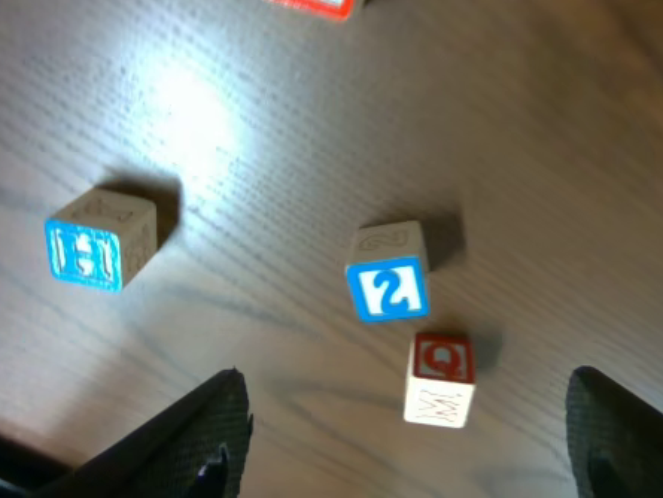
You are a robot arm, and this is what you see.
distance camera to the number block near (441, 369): 22.7 cm.
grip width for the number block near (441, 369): 3.1 cm.
